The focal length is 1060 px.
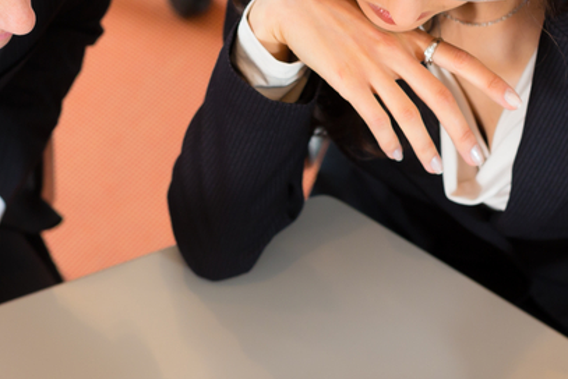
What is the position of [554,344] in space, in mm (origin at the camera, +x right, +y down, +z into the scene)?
(268, 154, 1101)

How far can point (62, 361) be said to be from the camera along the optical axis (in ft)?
3.46

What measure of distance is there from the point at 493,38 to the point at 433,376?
399mm

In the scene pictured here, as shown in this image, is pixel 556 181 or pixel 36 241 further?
pixel 36 241

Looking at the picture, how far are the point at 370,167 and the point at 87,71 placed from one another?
114 cm

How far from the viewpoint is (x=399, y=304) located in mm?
1122

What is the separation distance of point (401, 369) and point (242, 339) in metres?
0.16

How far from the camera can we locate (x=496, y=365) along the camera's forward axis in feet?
3.55

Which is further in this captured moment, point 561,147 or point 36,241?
point 36,241

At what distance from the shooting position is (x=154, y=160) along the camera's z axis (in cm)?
229

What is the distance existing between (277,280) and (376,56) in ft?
0.85

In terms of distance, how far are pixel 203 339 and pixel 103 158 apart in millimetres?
1259

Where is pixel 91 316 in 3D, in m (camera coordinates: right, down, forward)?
(-0.20, 0.13, 1.09)

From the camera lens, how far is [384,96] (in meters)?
1.05

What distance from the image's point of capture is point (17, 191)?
1452 mm

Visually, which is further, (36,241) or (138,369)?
(36,241)

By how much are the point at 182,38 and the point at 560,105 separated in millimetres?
1403

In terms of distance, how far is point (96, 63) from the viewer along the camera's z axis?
240 cm

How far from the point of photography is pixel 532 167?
1228 mm

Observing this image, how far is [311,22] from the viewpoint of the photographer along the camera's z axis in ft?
3.66

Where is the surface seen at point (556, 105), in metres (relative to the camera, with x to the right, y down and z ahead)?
(0.30, -0.09, 1.20)
